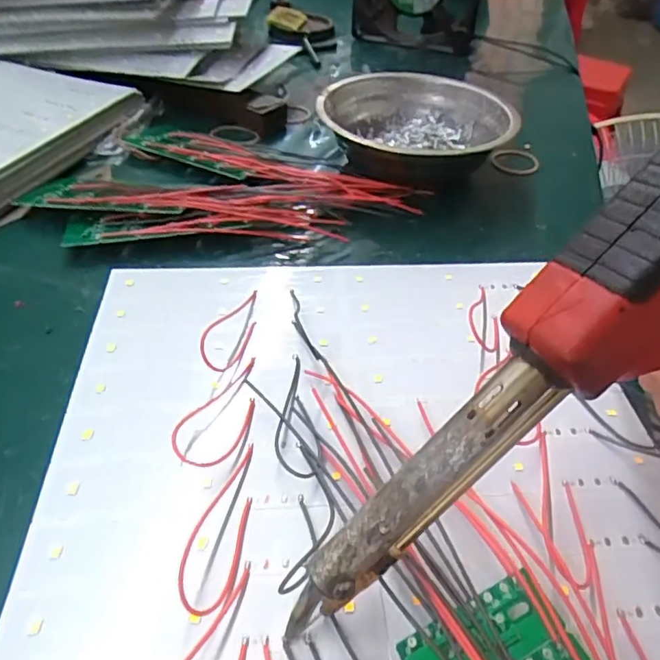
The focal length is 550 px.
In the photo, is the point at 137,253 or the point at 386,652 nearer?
the point at 386,652

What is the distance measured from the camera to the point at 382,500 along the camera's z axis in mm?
149

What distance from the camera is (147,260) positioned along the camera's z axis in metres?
0.294

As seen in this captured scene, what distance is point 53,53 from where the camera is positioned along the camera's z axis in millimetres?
441

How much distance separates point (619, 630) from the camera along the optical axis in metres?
0.171

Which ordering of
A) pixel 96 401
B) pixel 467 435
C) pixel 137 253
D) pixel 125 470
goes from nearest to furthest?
pixel 467 435 < pixel 125 470 < pixel 96 401 < pixel 137 253

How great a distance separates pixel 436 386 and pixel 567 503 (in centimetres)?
6.8

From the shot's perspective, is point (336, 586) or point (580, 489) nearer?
point (336, 586)

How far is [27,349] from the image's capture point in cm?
24.8

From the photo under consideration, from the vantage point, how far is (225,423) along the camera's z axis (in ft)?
0.723

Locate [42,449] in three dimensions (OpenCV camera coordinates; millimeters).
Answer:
(-111, 46, 211)

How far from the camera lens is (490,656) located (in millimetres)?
159

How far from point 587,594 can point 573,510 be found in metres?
0.035

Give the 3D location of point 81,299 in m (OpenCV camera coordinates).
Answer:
(-0.124, -0.015, 0.271)

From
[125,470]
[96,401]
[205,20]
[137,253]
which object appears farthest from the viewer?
[205,20]

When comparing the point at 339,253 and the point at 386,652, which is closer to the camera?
the point at 386,652

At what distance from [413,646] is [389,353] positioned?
0.401 ft

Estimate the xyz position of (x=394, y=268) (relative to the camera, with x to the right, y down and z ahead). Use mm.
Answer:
(35, -33, 296)

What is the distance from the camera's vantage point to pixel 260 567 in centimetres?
18.2

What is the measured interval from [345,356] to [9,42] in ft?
1.359

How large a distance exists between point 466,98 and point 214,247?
21.5cm

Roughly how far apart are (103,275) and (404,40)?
43.7 cm

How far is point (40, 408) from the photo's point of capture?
0.224m
